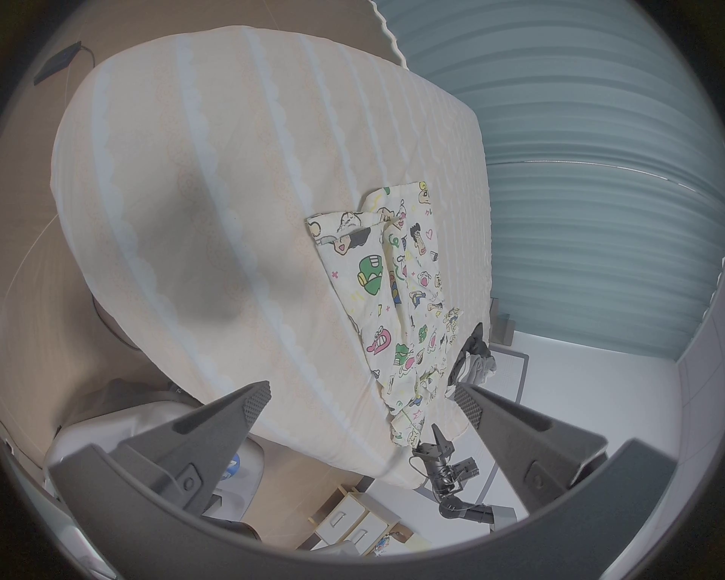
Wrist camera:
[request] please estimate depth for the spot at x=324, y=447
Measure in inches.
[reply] The depth is 10.3 inches.
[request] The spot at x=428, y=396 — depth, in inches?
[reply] Its depth is about 20.5 inches.
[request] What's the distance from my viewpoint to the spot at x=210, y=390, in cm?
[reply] Close to 14.3 centimeters.
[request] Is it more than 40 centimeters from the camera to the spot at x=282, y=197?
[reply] no
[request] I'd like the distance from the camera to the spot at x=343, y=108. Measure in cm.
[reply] The spot at x=343, y=108 sits about 19.6 centimeters away.
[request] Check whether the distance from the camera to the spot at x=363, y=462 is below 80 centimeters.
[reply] yes
